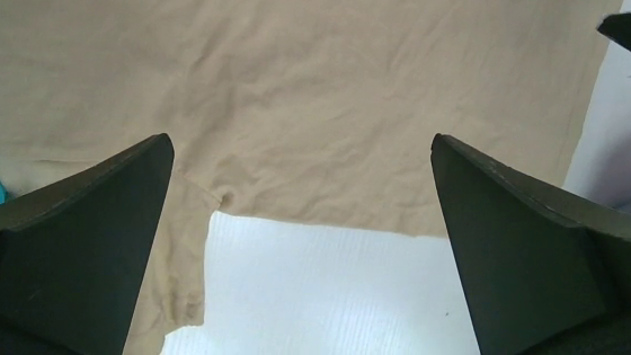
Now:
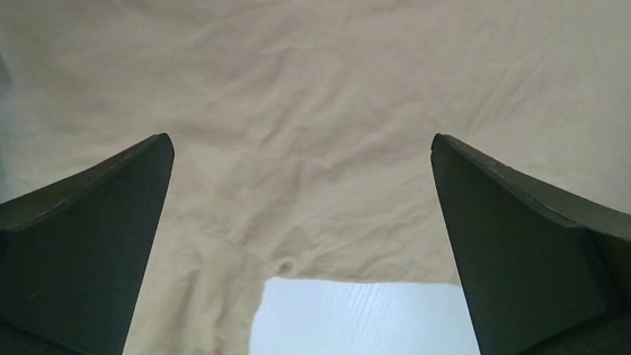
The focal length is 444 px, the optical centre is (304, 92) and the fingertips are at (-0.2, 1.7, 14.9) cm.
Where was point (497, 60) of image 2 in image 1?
[411, 1]
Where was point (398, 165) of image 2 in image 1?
[327, 96]
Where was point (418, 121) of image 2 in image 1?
[342, 54]
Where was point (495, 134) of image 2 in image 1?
[416, 72]
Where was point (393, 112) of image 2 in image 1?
[317, 44]
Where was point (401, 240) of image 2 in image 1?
[340, 181]
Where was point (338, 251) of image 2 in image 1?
[279, 189]
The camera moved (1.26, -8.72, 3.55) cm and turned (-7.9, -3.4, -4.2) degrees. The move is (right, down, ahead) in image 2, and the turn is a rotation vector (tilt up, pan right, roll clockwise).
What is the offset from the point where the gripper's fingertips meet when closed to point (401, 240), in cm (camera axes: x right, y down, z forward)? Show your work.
Same point in image 1: (340, 181)
Lens distortion: small
Without the rotation = (340, 181) rotated by (7.9, 3.4, 4.2) degrees = (361, 122)
Parallax in y = 122 − 240 = -118 px
Pixels from centre = 122 − 92 = 30 px
Depth = (focal length × move down − pixels from centre × move ahead) ÷ parallax = (444 × (-8.72) − 30 × 3.55) ÷ (-118) = (-3871.68 − 106.5) ÷ (-118) = -3978.18 ÷ (-118) = 33.7 cm
Right of the camera = (x − centre x) × depth ÷ focal length = (401 − 304) × 33.7 ÷ 444 = 7.4 cm
Down from the camera = (y − centre y) × depth ÷ focal length = (240 − 92) × 33.7 ÷ 444 = 11.2 cm
From the fingertips = (right, down, depth) − fingertips = (7.4, 11.2, 33.7) − (-0.2, 1.7, 14.9) = (7.6, 9.5, 18.8) cm
Is that point where the fingertips would close? no
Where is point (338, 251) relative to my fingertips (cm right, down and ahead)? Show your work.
Same point in image 1: (279, 189)
Lens distortion: small
Without the rotation = (279, 189) rotated by (7.9, 3.4, 4.2) degrees = (301, 125)
Parallax in y = 125 − 251 = -126 px
Pixels from centre = 125 − 92 = 33 px
Depth = (focal length × move down − pixels from centre × move ahead) ÷ parallax = (444 × (-8.72) − 33 × 3.55) ÷ (-126) = (-3871.68 − 117.15) ÷ (-126) = -3988.83 ÷ (-126) = 31.7 cm
Right of the camera = (x − centre x) × depth ÷ focal length = (338 − 304) × 31.7 ÷ 444 = 2.4 cm
Down from the camera = (y − centre y) × depth ÷ focal length = (251 − 92) × 31.7 ÷ 444 = 11.4 cm
From the fingertips = (right, down, depth) − fingertips = (2.4, 11.4, 31.7) − (-0.2, 1.7, 14.9) = (2.6, 9.7, 16.8) cm
Is that point where the fingertips would close? no
